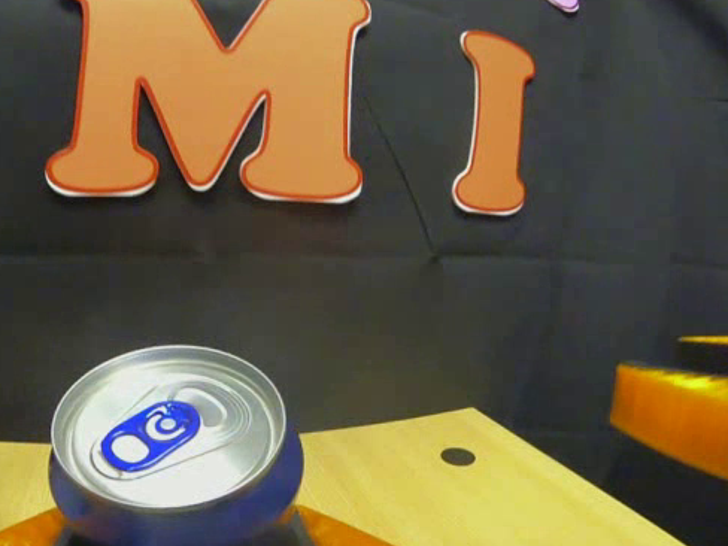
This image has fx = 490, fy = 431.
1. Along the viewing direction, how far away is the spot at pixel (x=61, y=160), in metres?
0.450
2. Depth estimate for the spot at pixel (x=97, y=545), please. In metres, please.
0.087
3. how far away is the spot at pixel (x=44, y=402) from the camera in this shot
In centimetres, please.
54.6
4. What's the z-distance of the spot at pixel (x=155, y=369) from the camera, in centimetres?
10.8
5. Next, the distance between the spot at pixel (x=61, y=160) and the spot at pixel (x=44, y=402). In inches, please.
15.7
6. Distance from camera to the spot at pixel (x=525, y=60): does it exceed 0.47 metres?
Yes
